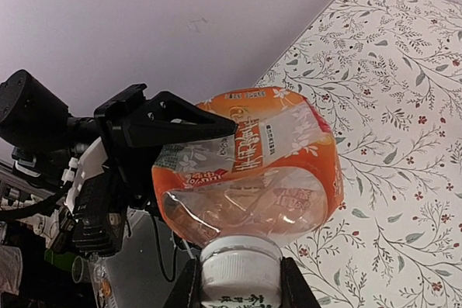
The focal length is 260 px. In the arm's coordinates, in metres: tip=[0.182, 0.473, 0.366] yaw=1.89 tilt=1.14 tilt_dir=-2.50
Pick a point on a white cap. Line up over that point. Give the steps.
White cap: at (240, 264)
Going straight down, the gripper lands at: (240, 270)
Offset right in the image ≈ 0.010 m
Offset up in the image ≈ 0.000 m
Image right, in the arm's axes = (cos(yaw), sin(yaw)) = (cos(1.89), sin(1.89)) = (-0.314, 0.949)
Image up, in the arm's axes = (-sin(yaw), cos(yaw)) = (-0.949, -0.314)
Move = offset right × image right + offset up × image up = 0.010 × (-0.314, 0.949) + 0.000 × (-0.949, -0.314) = (-0.003, 0.009) m
Target = tip + move = (0.182, 0.473) + (-0.003, 0.009) = (0.179, 0.482) m
Length of the move = √((-0.003)² + 0.009²) = 0.009 m
Lined up to begin with (within 0.02 m)? 0.009 < 0.02, so yes
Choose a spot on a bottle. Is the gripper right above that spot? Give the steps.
Bottle: at (244, 194)
Going straight down, the gripper lands at: (240, 270)
Offset right in the image ≈ -0.006 m
Offset up in the image ≈ 0.038 m
Image right, in the arm's axes = (cos(yaw), sin(yaw)) = (cos(1.89), sin(1.89)) = (-0.314, 0.949)
Image up, in the arm's axes = (-sin(yaw), cos(yaw)) = (-0.949, -0.314)
Move = offset right × image right + offset up × image up = -0.006 × (-0.314, 0.949) + 0.038 × (-0.949, -0.314) = (-0.034, -0.018) m
Target = tip + move = (0.182, 0.473) + (-0.034, -0.018) = (0.148, 0.455) m
Length of the move = √((-0.034)² + (-0.018)²) = 0.038 m
Lined up (within 0.02 m)? 0.038 ≥ 0.02, so no
